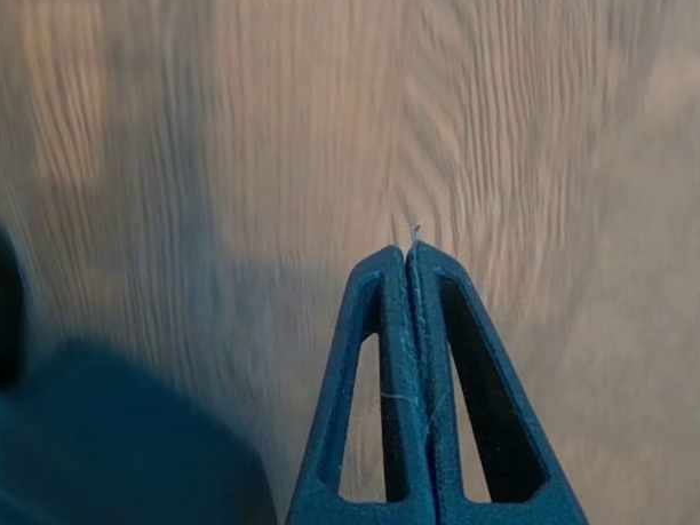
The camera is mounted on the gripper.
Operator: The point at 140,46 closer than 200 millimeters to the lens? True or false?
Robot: false
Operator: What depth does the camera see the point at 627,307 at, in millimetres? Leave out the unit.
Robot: 460
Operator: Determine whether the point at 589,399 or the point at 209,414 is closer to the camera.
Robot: point at 589,399
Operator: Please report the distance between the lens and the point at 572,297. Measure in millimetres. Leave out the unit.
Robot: 465
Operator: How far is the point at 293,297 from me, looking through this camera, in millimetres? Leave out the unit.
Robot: 511
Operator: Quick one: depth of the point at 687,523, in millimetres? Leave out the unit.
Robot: 549
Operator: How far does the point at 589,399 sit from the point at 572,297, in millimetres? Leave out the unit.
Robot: 86
